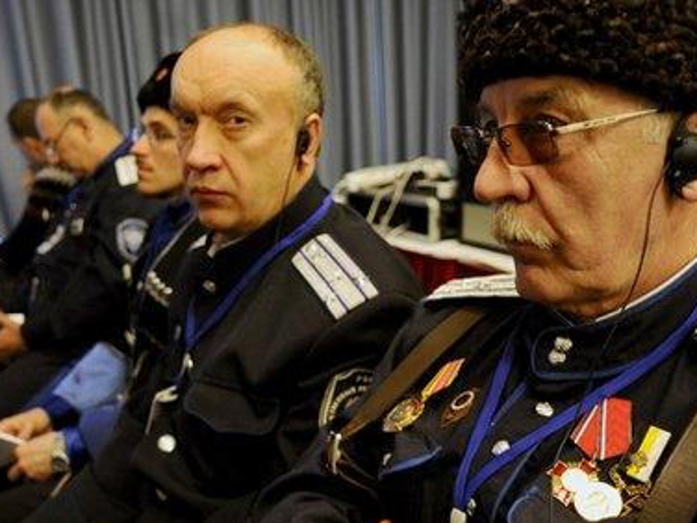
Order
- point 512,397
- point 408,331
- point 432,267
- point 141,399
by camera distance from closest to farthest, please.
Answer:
point 512,397 < point 408,331 < point 141,399 < point 432,267

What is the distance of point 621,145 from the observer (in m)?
0.62

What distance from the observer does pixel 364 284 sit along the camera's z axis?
1.10m

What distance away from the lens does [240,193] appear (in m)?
1.19

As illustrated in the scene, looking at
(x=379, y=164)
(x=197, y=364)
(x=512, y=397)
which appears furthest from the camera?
(x=379, y=164)

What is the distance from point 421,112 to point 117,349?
240 centimetres

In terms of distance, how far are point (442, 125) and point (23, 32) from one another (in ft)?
7.23

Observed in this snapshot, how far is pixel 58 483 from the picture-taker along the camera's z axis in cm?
150

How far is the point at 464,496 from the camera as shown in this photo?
71 cm

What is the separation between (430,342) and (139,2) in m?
2.64

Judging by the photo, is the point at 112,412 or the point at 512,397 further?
the point at 112,412

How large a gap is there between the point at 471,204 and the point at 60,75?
197 centimetres

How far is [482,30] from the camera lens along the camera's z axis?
691 millimetres

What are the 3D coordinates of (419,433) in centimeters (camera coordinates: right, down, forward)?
(9, 22, 80)

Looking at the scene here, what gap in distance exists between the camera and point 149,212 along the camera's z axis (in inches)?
76.3

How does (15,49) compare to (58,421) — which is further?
(15,49)

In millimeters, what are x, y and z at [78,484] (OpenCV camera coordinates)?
(-527, 437, 1227)

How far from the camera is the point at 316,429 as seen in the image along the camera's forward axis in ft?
3.44

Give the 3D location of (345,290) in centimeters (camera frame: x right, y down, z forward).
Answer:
(0, 5, 109)

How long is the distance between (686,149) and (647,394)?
0.84ft

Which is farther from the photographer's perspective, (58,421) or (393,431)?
(58,421)

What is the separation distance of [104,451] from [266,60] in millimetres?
825

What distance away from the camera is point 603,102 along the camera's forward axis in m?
0.62
